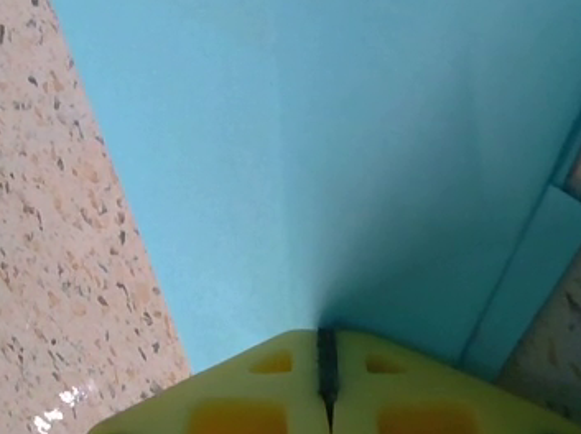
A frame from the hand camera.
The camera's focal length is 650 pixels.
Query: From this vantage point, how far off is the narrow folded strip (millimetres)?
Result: The depth at the narrow folded strip is 73 mm.
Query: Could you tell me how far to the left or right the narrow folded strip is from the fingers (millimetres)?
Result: The lateral offset of the narrow folded strip from the gripper fingertips is 22 mm to the right.
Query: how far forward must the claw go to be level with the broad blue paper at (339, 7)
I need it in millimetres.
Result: In the pointing direction, the distance still to close between the jaws and the broad blue paper is 10 mm.
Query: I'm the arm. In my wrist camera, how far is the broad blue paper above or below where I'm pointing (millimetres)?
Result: Viewed through the wrist-mounted camera, the broad blue paper is displaced vertically from the gripper's boresight by 50 mm up.
